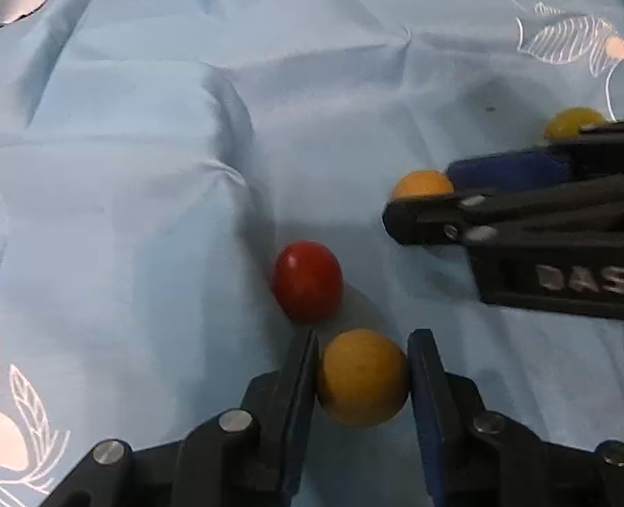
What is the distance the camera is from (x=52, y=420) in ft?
0.442

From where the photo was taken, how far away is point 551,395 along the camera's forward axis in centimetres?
13.9

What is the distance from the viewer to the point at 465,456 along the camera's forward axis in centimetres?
7.1

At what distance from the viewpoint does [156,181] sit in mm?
161

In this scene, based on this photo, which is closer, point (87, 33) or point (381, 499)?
point (381, 499)

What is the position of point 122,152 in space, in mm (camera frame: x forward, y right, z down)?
(171, -85, -43)

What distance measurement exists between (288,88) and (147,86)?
0.074 metres

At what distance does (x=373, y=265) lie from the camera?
17.2 cm

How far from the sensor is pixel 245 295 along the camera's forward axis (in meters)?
0.134

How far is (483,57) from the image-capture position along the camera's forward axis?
0.225 meters

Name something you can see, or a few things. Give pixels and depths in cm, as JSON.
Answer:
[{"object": "blue floral cloth", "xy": [201, 143], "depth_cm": 16.4}, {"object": "orange fruit", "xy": [362, 379], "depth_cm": 10.3}, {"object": "red fruit", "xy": [308, 280], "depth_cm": 14.9}]

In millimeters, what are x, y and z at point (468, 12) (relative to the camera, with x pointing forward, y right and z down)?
(267, 114, -183)

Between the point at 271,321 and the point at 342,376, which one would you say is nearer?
the point at 342,376

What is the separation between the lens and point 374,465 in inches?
5.12

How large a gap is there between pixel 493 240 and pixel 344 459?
0.296 feet

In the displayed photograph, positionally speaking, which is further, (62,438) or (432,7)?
(432,7)

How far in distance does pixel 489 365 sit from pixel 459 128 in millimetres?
129

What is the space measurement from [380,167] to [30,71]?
9.98 inches
